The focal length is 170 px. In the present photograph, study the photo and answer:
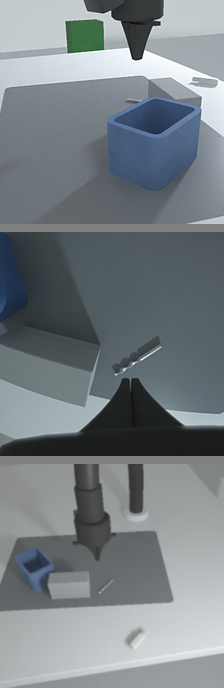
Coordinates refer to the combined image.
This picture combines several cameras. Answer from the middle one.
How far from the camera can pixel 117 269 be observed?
15.5cm

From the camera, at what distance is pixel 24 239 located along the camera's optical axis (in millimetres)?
145

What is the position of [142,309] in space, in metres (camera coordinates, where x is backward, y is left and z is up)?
(-0.167, -0.031, 0.036)

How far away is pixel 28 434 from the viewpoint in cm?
25.5

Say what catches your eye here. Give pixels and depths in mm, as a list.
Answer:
- block (45, 363): 128 mm

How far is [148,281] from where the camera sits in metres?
0.157

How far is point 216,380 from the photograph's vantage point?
0.193 m

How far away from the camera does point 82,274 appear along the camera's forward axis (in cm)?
15.8

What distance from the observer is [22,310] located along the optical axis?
175 mm

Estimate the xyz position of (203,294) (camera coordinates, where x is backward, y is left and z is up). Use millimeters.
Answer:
(-156, -100, 55)

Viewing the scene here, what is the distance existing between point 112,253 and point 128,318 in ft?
0.232

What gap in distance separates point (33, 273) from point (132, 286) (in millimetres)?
111

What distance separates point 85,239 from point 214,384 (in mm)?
243

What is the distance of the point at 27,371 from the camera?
0.434ft
